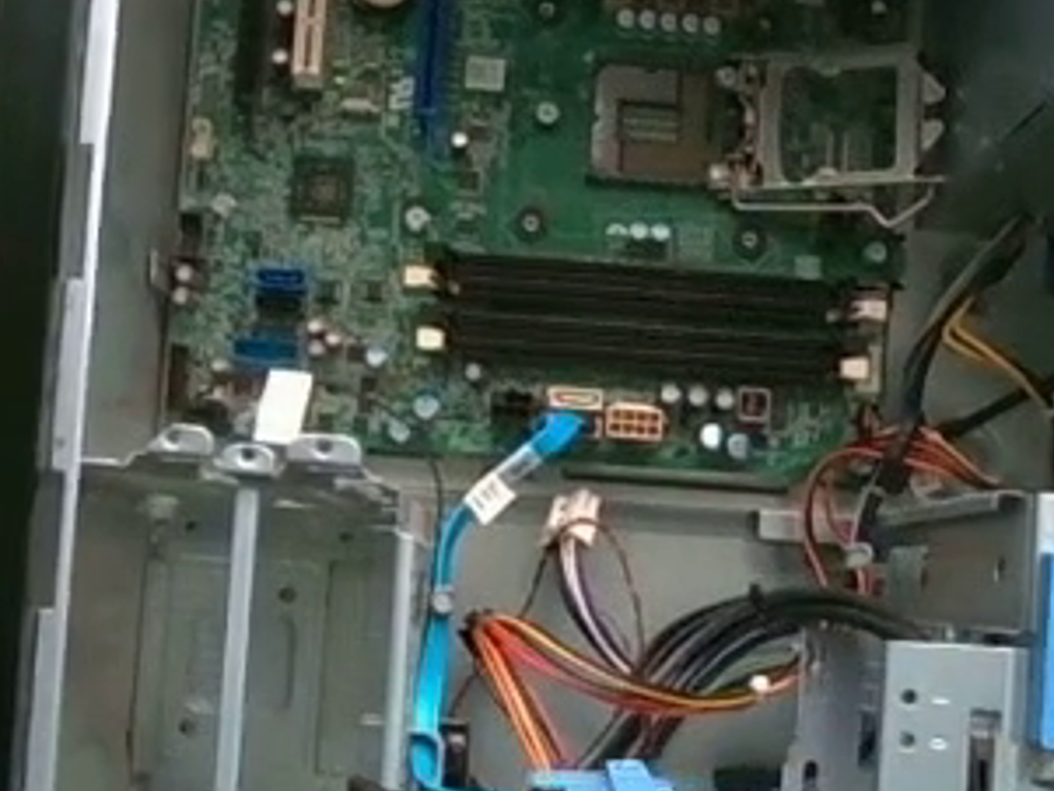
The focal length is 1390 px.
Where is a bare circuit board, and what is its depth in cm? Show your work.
Location: (558, 106)
Opposite edges: (194, 87), (923, 157)
Size in the image = √((923 - 194)² + (157 - 87)²) = 732 px
Actual size ≈ 24.5 cm
Depth = focal length · actual size / size in the image = 1390 · 24.5 / 732 = 46.5 cm
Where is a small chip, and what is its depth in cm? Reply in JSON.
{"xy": [316, 176], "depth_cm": 46.8}
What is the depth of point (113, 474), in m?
0.34
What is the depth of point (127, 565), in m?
0.45
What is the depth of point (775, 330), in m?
0.47
